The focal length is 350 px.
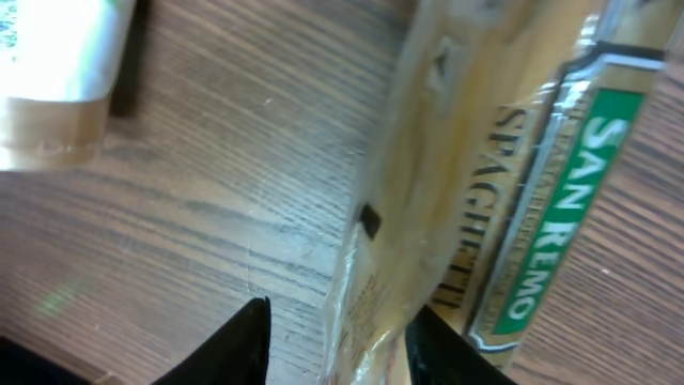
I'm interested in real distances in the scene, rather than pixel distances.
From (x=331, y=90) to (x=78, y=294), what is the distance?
0.669ft

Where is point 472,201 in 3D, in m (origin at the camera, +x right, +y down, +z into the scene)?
(0.031, 0.002, 0.081)

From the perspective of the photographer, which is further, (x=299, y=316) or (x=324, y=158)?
(x=299, y=316)

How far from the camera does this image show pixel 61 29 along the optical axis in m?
0.104

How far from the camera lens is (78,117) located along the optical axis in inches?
4.57

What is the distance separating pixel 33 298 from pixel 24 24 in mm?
200

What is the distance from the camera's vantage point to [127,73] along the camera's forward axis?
14.4cm

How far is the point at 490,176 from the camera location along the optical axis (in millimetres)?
78

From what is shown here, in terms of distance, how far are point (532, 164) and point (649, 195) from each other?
0.077m

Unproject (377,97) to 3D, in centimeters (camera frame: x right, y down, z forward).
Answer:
(1.4, -3.3, 12.4)

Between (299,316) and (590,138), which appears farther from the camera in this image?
(299,316)

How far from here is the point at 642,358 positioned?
14.0cm

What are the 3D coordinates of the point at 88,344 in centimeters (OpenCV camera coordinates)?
(-16.7, 10.3, 22.9)

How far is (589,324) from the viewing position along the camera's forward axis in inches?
5.48

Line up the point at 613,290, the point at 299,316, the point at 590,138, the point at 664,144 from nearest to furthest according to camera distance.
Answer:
the point at 590,138, the point at 664,144, the point at 613,290, the point at 299,316

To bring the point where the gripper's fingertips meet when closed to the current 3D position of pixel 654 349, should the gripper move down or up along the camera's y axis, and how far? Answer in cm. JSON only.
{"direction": "down", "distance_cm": 2.8}

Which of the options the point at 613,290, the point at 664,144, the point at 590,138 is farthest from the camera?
the point at 613,290

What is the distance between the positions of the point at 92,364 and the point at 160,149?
7.27 inches

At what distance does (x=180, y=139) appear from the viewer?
0.150m

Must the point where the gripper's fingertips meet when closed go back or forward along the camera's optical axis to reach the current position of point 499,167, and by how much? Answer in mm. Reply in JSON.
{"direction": "back", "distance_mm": 18}

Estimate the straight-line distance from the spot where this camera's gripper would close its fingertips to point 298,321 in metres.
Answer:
0.089

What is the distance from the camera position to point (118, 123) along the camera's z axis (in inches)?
6.10

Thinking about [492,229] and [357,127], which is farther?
[357,127]

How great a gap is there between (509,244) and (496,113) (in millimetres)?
30

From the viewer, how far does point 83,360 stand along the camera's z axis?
23.8 centimetres

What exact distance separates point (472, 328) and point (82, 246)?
206mm

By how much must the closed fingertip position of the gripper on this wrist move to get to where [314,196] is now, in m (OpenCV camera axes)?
(-0.010, -0.033, 0.051)
